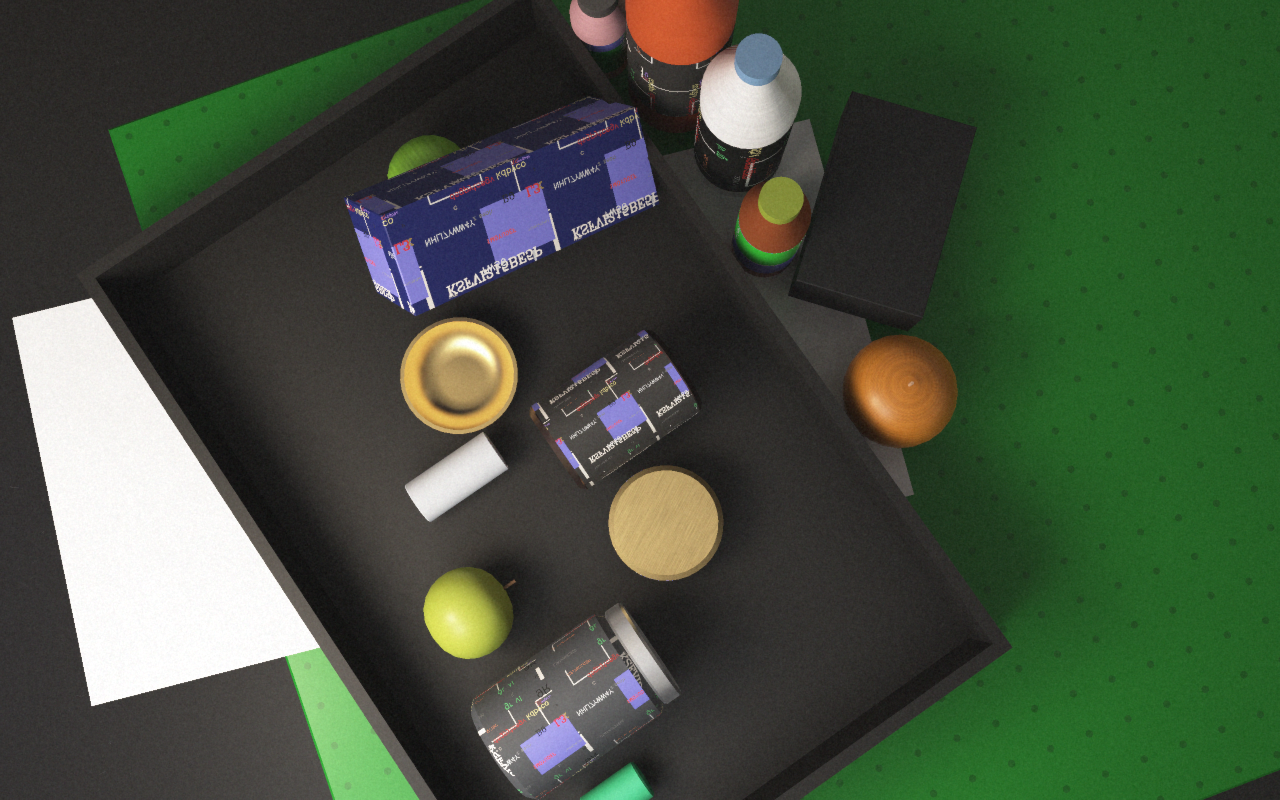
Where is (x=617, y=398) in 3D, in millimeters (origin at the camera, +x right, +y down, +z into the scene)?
(-16, -1, 986)

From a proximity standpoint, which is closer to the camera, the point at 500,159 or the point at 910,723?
the point at 500,159

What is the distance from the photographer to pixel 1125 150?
1.087 m

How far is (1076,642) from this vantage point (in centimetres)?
104.3

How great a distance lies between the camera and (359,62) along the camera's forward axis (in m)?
1.098

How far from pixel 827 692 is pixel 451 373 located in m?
0.374

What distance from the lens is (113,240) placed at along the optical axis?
5.680 feet

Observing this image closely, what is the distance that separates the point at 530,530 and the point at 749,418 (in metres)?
0.188

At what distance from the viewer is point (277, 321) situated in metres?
1.068

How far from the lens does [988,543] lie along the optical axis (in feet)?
3.451

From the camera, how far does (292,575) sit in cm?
98.1

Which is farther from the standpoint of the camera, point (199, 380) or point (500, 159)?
point (199, 380)

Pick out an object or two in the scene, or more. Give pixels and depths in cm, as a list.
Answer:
- can (616,408): 98.5 cm
- cylinder (456,477): 102.0 cm

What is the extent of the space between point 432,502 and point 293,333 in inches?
7.00

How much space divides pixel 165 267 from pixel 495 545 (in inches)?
13.08

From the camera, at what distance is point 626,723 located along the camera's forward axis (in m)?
0.961

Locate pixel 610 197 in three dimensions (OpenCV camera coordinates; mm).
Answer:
(-21, -147, 1002)

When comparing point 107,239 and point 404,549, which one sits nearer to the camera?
point 404,549
